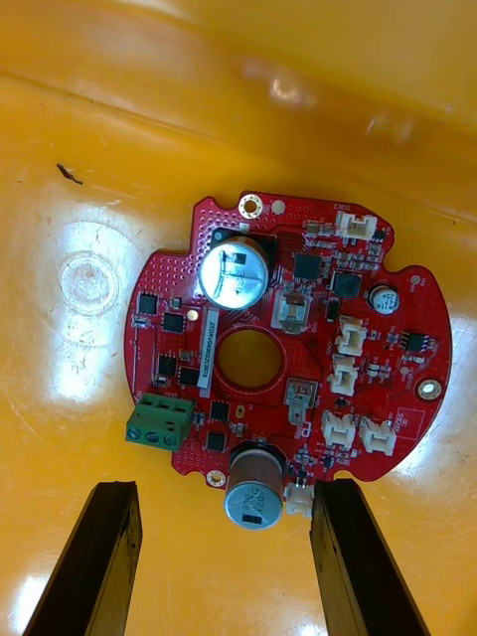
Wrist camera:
the circuit board est. width: 0.089 m
estimated depth of the circuit board: 0.106 m
